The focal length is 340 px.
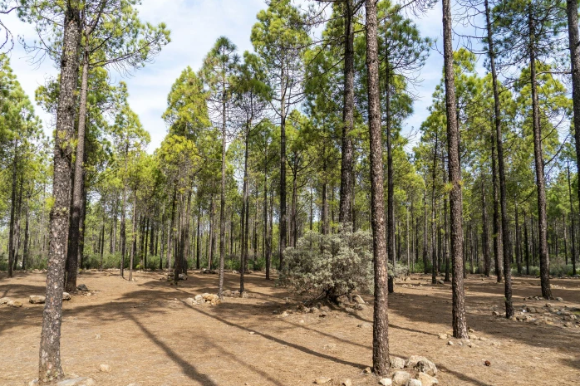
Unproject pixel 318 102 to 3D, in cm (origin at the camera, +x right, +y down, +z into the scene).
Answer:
(136, -435, 1655)

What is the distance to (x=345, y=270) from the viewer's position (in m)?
10.4

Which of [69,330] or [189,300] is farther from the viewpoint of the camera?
[189,300]

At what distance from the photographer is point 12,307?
11094mm

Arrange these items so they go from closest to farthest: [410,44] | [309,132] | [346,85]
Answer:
[346,85] → [410,44] → [309,132]

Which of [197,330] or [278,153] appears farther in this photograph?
[278,153]

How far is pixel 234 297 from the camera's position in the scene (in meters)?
14.8

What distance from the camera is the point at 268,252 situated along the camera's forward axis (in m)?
23.8

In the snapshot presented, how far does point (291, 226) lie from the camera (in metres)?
25.3

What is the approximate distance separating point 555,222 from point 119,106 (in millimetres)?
51776

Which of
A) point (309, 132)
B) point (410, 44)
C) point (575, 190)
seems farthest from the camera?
point (575, 190)

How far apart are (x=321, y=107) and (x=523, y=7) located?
323 inches

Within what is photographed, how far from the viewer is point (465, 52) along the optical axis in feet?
61.2

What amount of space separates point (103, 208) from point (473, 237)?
150ft

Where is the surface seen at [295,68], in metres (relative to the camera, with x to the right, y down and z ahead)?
(0.25, -6.33, 17.46)

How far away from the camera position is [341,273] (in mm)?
10340

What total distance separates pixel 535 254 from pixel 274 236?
127ft

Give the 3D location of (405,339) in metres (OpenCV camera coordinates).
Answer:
(2.62, 3.32, 7.80)

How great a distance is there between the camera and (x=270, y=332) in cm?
868

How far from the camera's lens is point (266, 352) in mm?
6930

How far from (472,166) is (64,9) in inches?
998

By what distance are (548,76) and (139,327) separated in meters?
17.1
